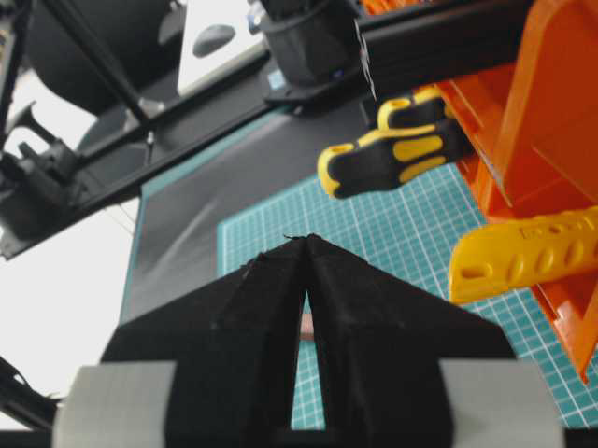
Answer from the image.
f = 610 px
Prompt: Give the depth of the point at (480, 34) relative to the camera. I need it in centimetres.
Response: 18 centimetres from the camera.

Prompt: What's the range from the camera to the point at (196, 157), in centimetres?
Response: Roughly 81 centimetres from the viewpoint.

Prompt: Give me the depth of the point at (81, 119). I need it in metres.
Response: Close to 1.89 metres.

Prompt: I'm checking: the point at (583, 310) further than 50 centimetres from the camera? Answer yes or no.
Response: no

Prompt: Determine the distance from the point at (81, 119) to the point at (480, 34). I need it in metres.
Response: It comes to 1.88 metres.

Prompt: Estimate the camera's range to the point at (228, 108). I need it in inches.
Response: The camera is 34 inches from the point at (228, 108).

